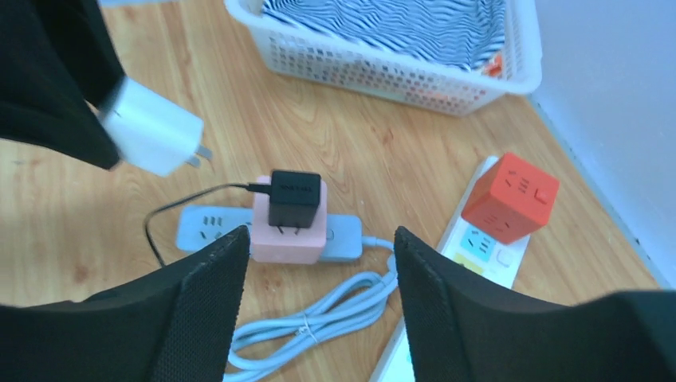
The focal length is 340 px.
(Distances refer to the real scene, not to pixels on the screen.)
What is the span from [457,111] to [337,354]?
32.3 cm

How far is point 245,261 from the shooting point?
0.402 ft

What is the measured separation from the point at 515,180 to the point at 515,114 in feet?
0.69

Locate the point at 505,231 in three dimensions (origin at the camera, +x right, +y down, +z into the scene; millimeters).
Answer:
(172, 43, 343)

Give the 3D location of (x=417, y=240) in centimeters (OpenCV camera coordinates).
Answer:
(2.8, 1.8, 11.8)

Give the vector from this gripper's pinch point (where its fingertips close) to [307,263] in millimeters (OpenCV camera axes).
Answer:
(-22, 57, 199)

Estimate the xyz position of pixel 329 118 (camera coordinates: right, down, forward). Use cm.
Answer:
(-0.6, -8.8, 42.9)

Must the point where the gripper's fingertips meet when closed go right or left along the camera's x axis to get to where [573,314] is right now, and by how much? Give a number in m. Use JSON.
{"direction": "right", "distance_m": 0.032}

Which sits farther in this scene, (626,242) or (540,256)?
(626,242)

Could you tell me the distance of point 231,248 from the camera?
0.385 ft

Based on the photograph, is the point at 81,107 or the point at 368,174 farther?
the point at 368,174

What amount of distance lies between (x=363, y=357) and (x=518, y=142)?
0.35 m

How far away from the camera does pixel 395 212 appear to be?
0.39m

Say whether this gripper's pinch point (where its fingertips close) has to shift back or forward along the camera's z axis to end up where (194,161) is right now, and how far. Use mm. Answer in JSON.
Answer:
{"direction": "forward", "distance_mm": 41}

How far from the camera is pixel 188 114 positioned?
0.607 ft

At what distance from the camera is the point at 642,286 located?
0.40 m

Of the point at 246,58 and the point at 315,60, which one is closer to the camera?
the point at 315,60

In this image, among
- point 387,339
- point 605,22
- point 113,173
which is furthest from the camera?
point 605,22

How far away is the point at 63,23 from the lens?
0.14 m

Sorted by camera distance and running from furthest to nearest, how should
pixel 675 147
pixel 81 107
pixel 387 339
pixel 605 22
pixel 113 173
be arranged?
1. pixel 605 22
2. pixel 675 147
3. pixel 113 173
4. pixel 387 339
5. pixel 81 107

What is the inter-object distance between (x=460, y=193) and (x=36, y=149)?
466 millimetres

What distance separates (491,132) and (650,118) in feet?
0.56

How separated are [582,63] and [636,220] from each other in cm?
21.7

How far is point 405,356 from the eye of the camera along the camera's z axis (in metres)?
0.10

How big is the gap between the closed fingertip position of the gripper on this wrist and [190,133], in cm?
9.1

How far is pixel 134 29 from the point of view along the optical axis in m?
0.43

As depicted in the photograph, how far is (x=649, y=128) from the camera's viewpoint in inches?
15.91
